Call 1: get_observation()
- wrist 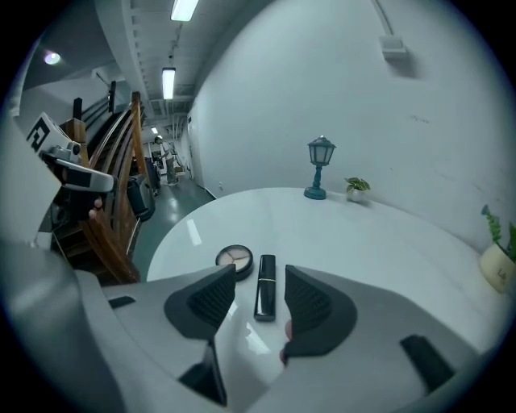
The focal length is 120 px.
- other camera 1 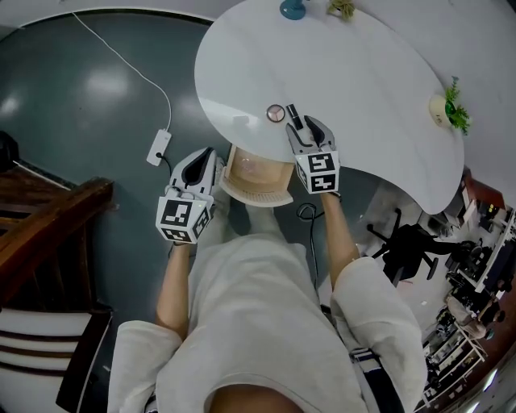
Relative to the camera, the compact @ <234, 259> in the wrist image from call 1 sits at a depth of 5.8 inches.
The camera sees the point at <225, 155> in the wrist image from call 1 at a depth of 52.8 inches.
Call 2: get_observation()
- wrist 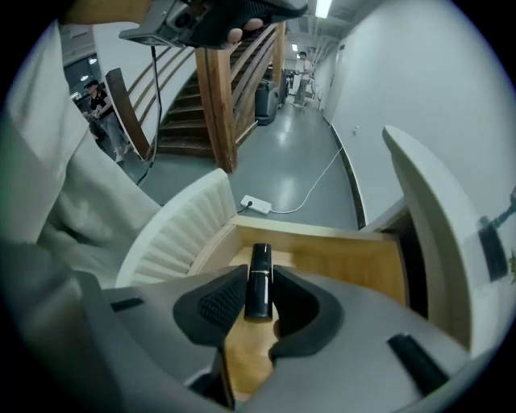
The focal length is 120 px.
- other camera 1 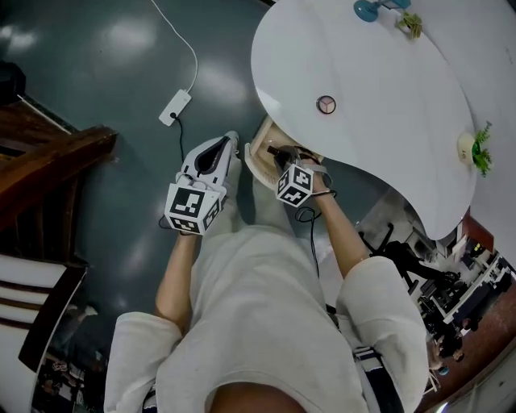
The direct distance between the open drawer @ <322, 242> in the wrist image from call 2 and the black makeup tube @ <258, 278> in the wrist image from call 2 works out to 4.7 inches.
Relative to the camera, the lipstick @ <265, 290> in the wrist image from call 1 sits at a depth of 4.3 inches.
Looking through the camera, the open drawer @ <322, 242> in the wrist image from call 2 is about 6.8 inches away.
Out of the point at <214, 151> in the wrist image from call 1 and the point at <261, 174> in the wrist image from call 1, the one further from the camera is the point at <214, 151> in the wrist image from call 1.
